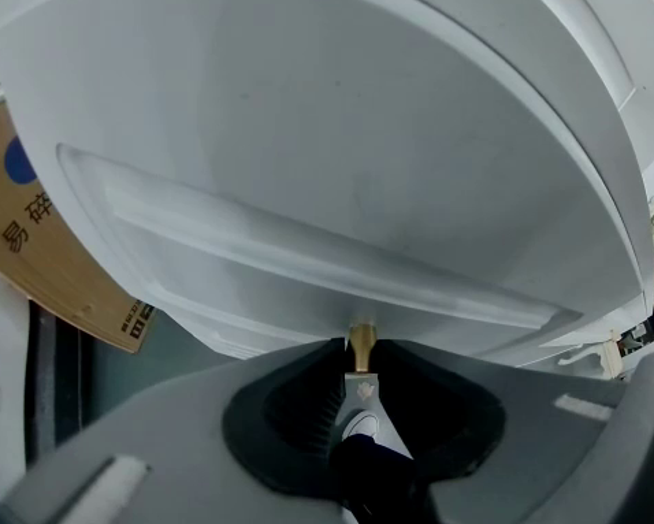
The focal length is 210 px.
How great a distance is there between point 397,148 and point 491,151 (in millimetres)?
26

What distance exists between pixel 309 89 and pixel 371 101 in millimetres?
13

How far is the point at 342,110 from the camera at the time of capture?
0.121 feet

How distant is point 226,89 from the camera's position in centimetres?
3.5

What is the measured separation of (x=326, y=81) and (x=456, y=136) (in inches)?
1.27

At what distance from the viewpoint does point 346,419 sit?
0.540 meters

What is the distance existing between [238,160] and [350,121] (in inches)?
1.21

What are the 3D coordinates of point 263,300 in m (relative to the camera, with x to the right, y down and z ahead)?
(-0.033, 0.020, 0.106)

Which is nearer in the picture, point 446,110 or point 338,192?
point 446,110

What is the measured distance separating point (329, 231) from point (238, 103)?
44 millimetres

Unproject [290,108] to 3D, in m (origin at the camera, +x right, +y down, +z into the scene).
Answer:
(-0.009, -0.032, 0.038)

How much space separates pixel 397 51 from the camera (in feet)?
0.087

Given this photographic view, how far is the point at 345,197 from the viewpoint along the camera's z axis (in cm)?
5.6

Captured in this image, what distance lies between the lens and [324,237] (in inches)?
2.72

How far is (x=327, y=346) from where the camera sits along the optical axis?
0.280 feet

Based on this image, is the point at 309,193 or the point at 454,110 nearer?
the point at 454,110

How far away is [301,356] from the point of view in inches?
2.95

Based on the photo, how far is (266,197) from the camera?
0.059 meters

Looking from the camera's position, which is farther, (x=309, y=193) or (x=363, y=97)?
(x=309, y=193)

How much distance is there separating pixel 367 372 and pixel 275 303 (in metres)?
0.057

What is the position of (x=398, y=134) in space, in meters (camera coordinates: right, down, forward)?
(0.016, -0.029, 0.040)
